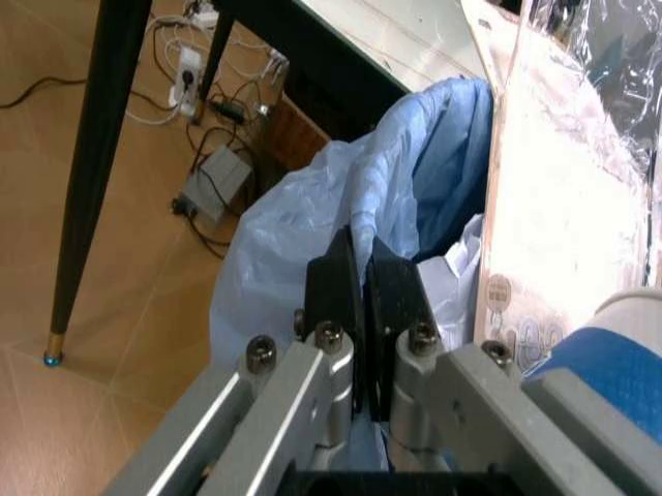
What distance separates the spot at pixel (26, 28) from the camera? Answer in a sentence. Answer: The estimated depth of the spot at pixel (26, 28) from the camera is 1058 mm.
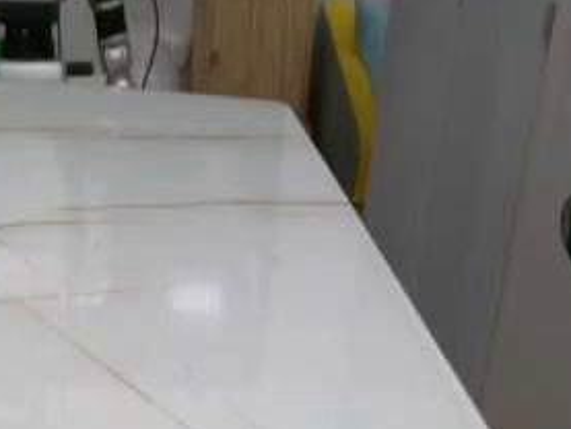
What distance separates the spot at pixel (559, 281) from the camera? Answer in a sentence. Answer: The estimated depth of the spot at pixel (559, 281) from the camera is 1135 mm.
